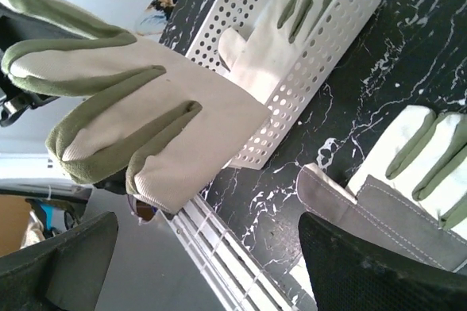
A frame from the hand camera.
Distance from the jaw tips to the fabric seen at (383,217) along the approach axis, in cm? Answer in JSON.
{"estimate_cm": 10.2}

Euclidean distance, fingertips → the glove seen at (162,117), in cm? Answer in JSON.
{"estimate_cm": 6.0}

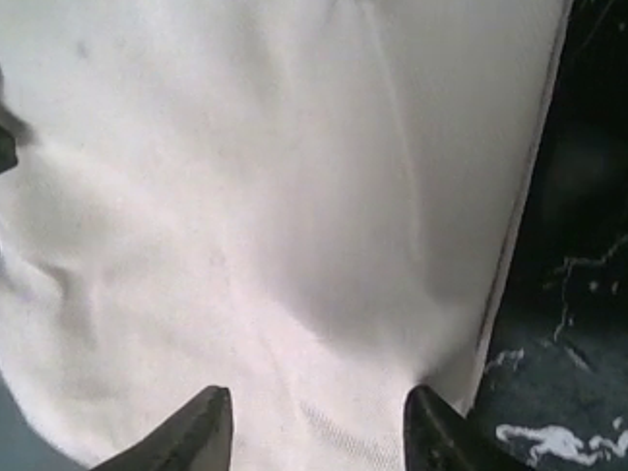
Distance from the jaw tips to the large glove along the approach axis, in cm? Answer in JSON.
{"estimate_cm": 2.7}

